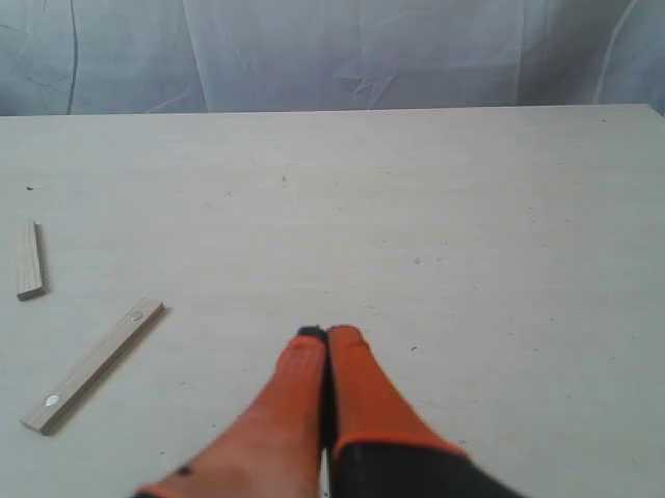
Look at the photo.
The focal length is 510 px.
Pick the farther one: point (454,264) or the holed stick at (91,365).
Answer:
point (454,264)
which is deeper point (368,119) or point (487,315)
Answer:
point (368,119)
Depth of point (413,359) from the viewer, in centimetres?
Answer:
approximately 33.2 cm
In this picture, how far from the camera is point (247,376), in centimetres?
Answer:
approximately 32.7 cm
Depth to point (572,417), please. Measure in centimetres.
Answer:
approximately 29.3 cm
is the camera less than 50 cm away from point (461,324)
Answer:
yep
